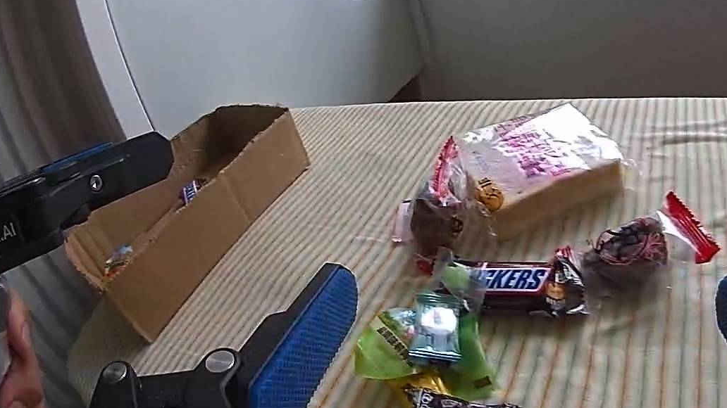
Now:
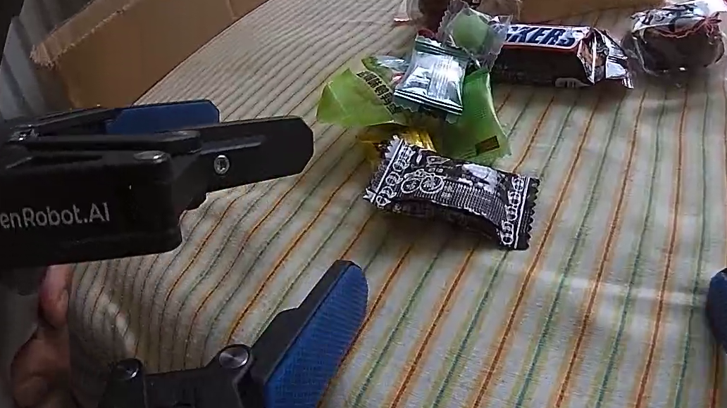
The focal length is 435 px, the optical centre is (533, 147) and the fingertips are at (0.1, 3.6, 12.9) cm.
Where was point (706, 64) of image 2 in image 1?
[653, 272]
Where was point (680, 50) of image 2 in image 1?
[628, 271]
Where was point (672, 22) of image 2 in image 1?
[618, 250]
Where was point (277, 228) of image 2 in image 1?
out of view
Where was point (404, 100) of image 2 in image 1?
[417, 357]
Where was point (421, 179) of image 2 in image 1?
out of view
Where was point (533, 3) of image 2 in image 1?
[505, 228]
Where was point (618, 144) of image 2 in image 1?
[577, 370]
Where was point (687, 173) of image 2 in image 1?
[630, 387]
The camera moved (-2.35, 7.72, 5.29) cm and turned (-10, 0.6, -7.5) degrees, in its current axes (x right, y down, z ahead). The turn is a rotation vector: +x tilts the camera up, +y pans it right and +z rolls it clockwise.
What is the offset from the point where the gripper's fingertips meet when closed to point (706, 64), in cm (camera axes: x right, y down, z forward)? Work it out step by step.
Same point in image 1: (653, 272)
Lens distortion: too large to triangulate
Depth ≈ 18.5 cm
Right of the camera ≈ 7.9 cm
Down from the camera ≈ -3.8 cm
From the fingertips = (right, down, depth) - fingertips = (7.9, -3.8, 18.5) - (0.1, 3.6, 12.9) = (7.8, -7.4, 5.6) cm
Would the fingertips close on that exact spot? no
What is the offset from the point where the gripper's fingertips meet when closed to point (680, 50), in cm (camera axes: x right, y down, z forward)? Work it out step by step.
Same point in image 1: (628, 271)
Lens distortion: too large to triangulate
Depth ≈ 18.1 cm
Right of the camera ≈ 6.5 cm
Down from the camera ≈ -4.3 cm
From the fingertips = (right, down, depth) - fingertips = (6.5, -4.3, 18.1) - (0.1, 3.6, 12.9) = (6.4, -7.9, 5.2) cm
Would the fingertips close on that exact spot? no
